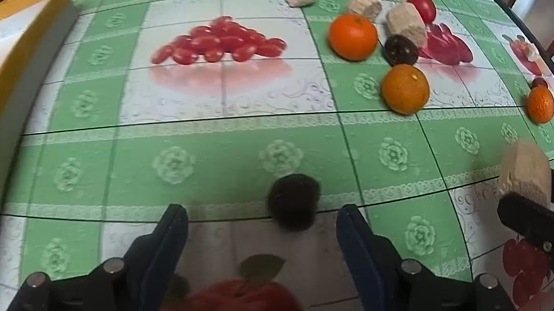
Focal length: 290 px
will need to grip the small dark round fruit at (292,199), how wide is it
0.022 m
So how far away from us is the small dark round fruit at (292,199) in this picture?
0.119 m
